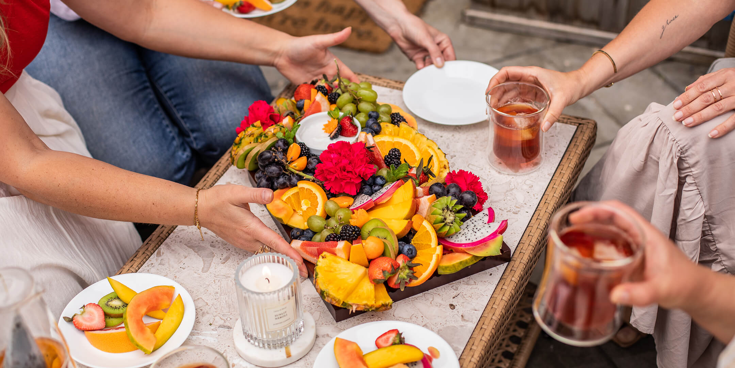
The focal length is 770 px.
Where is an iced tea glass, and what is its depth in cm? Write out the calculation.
Pixel: (587, 272)
Edges: (567, 343), (605, 206)
Span in the image = √((605 − 567)² + (343 − 206)²) = 142 px
True span ≈ 12.9 cm
Depth = focal length × true span ÷ span in the image = 770 × 12.9 ÷ 142 = 70.0 cm
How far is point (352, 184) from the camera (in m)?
0.99
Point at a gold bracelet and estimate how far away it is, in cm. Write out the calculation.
Pixel: (198, 213)
Edges: (196, 188), (202, 241)
Span in the image = √((202 − 196)² + (241 − 188)²) = 53 px
True span ≈ 6.8 cm
Depth = focal length × true span ÷ span in the image = 770 × 6.8 ÷ 53 = 98.8 cm
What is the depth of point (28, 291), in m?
0.71
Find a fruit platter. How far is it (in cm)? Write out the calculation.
Pixel: (366, 196)
Edges: (250, 106), (472, 274)
Span in the image = √((472 − 250)² + (274 − 106)²) = 278 px
True span ≈ 35.8 cm
Depth = focal length × true span ÷ span in the image = 770 × 35.8 ÷ 278 = 99.2 cm
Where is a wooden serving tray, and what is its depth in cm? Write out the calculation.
Pixel: (406, 291)
Edges: (281, 233), (506, 262)
Span in the image = √((506 − 281)² + (262 − 233)²) = 227 px
True span ≈ 27.9 cm
Depth = focal length × true span ÷ span in the image = 770 × 27.9 ÷ 227 = 94.6 cm
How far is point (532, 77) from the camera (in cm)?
111.0
